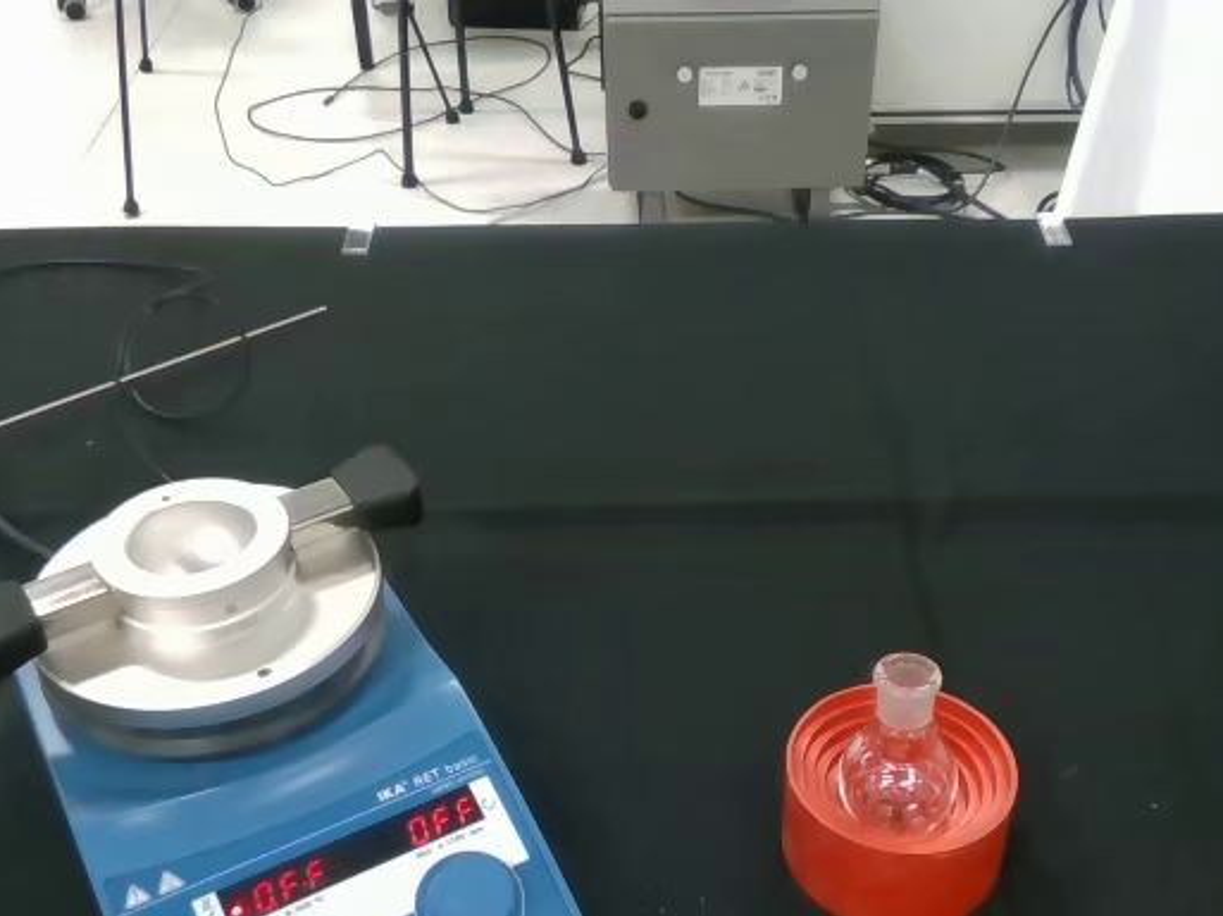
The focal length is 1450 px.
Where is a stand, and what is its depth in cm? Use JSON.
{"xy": [892, 888], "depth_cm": 57.8}
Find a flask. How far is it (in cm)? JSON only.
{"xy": [897, 754], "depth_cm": 59.0}
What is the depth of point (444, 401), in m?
0.880
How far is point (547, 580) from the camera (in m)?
0.756
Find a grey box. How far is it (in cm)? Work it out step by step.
Location: (742, 91)
Edge pixels: (606, 95), (871, 95)
Apparent span = 871 - 606 = 265 px
Physical span: about 42.3 cm
Depth = focal length * physical span / apparent span = 1450 * 42.3 / 265 = 231.5 cm
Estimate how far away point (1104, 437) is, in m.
0.858
